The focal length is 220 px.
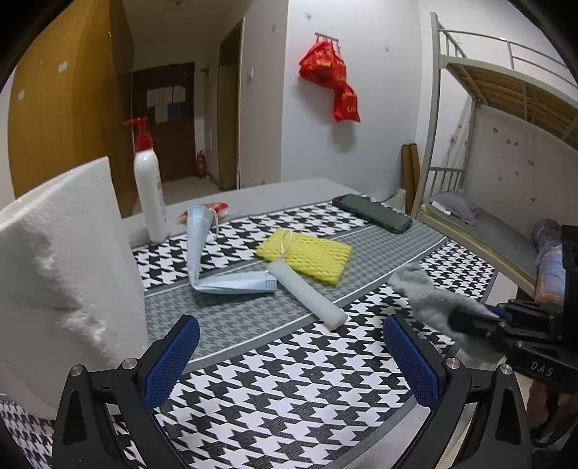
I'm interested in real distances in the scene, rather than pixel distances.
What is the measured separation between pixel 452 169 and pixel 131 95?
4.156 meters

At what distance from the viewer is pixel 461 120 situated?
1.363 meters

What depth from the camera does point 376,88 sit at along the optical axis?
1351mm

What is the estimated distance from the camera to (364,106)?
1.394 metres

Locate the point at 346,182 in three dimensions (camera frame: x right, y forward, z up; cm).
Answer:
(44.7, 169.8, 55.2)

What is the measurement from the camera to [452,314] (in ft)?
0.454

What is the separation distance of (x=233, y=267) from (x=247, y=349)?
4.78 inches

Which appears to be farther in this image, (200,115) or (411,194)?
(200,115)

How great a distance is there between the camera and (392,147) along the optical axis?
5.836 ft

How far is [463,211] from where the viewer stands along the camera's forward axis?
115.9cm

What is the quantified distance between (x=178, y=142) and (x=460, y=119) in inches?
151.05

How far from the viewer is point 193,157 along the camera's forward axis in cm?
325.8

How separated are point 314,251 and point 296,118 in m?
1.246

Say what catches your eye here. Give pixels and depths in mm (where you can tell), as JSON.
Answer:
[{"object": "white pump bottle", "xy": [147, 191], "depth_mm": 265}, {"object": "red packet", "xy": [216, 209]}, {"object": "white foam block", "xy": [65, 274]}, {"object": "bunk bed", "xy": [488, 180]}, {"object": "folded blue face mask", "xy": [232, 283], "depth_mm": 219}, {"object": "white foam stick", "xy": [307, 292], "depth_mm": 227}]

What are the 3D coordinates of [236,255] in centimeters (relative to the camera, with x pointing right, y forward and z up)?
(-7.4, 29.6, -0.6)

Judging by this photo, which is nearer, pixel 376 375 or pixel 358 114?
pixel 376 375

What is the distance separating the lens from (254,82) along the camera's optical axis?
1.332m

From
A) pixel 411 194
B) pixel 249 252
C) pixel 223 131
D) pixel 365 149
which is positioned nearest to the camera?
pixel 249 252
